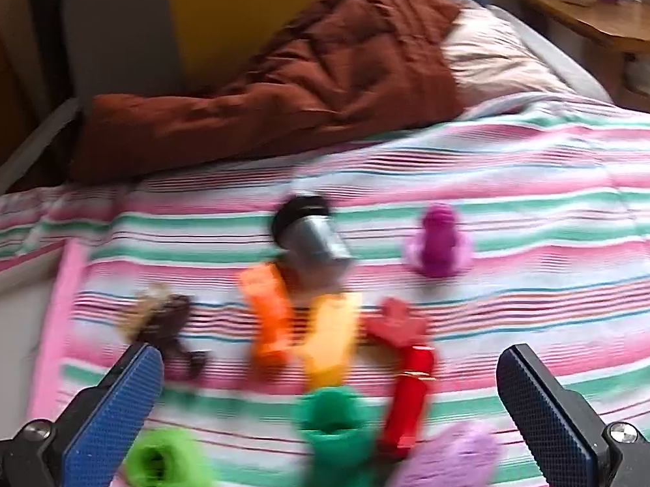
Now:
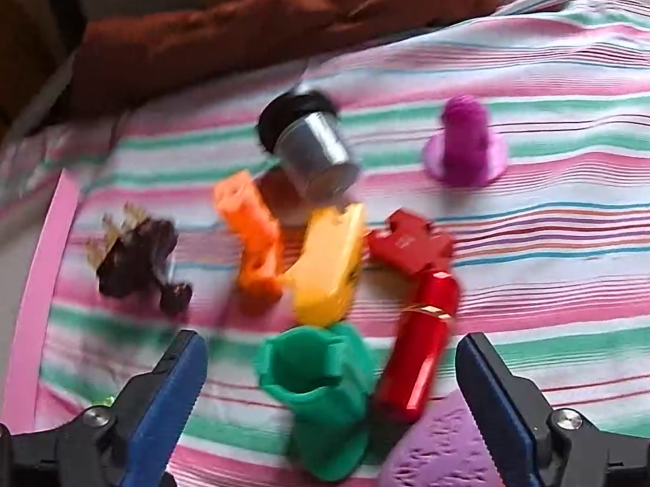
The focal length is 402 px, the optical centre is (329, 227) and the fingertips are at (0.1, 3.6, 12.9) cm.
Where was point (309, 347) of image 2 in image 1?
[336, 403]
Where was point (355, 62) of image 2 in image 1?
[346, 163]
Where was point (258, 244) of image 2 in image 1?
[271, 322]
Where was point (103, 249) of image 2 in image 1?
[132, 320]
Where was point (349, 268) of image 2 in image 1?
[349, 344]
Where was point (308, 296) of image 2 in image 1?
[317, 365]
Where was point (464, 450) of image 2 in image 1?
[448, 473]
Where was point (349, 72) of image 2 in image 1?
[342, 173]
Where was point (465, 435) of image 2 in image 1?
[448, 463]
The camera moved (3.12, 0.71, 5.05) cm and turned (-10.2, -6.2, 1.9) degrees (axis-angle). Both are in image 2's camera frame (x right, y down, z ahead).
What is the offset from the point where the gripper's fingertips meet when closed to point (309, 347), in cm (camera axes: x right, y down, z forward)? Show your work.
In image 1: (336, 403)
Lens distortion: small
With the camera's turn undone = (336, 403) rotated by (10.2, 6.2, -1.9) degrees = (383, 323)
Parallax in x = 383 - 309 = 74 px
Pixels from centre = 383 - 329 = 54 px
Depth = (focal length * move right - pixels from centre * move ahead) / parallax = (402 * 3.12 - 54 * 5.05) / 74 = (1254.24 - 272.7) / 74 = 981.54 / 74 = 13.3 cm
Right of the camera: about -0.7 cm
Down from the camera: about 4.1 cm
Offset = (right, down, depth) - fingertips = (-0.7, 4.1, 13.3) - (0.1, 3.6, 12.9) = (-0.8, 0.5, 0.4) cm
Between the fingers? yes
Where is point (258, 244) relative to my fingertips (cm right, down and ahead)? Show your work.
In image 1: (271, 322)
Lens distortion: small
With the camera's turn undone = (271, 322) rotated by (10.2, 6.2, -1.9) degrees = (318, 249)
Parallax in x = 318 - 258 = 60 px
Pixels from centre = 318 - 329 = -11 px
Depth = (focal length * move right - pixels from centre * move ahead) / parallax = (402 * 3.12 - (-11) * 5.05) / 60 = (1254.24 - (-55.55)) / 60 = 1309.79 / 60 = 21.8 cm
Right of the camera = (x - centre x) * depth / focal length = (258 - 329) * 21.8 / 402 = -3.9 cm
Down from the camera = (y - centre y) * depth / focal length = (244 - 227) * 21.8 / 402 = 0.9 cm
Offset = (right, down, depth) - fingertips = (-3.9, 0.9, 21.8) - (0.1, 3.6, 12.9) = (-4.0, -2.7, 8.9) cm
Between the fingers? no
